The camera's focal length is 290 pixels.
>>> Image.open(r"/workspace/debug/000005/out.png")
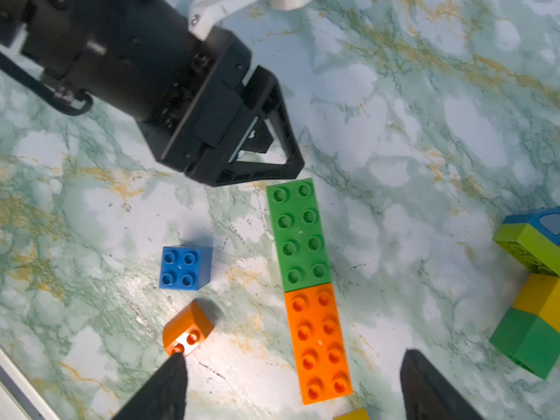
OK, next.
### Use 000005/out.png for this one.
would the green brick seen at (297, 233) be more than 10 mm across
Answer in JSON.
{"answer": true}

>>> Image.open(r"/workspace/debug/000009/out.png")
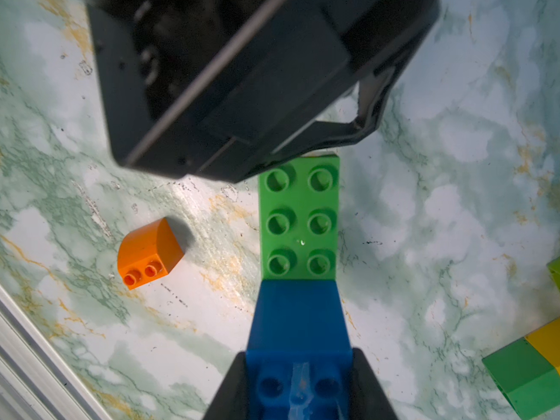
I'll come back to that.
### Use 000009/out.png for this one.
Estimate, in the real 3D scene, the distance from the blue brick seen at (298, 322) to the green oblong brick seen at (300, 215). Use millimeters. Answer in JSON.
{"answer_mm": 36}

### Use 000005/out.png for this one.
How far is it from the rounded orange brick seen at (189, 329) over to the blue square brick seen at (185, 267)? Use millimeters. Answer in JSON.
{"answer_mm": 48}

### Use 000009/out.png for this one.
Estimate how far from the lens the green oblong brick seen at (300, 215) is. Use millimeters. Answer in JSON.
{"answer_mm": 111}

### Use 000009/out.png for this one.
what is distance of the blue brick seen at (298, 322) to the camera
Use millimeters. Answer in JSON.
{"answer_mm": 94}

